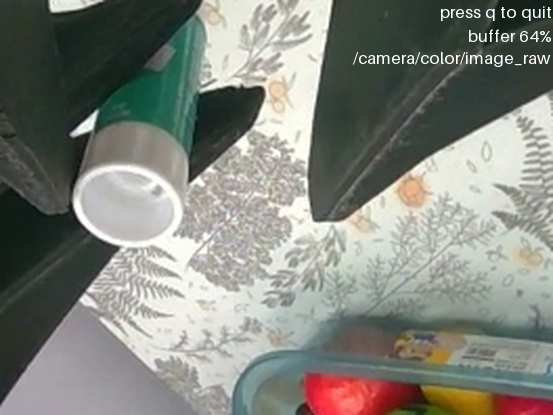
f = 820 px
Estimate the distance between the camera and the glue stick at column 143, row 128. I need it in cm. The glue stick at column 143, row 128 sits 14.6 centimetres from the camera.
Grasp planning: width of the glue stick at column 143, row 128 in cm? To fit around the glue stick at column 143, row 128, the fingers should spread 1.8 centimetres.
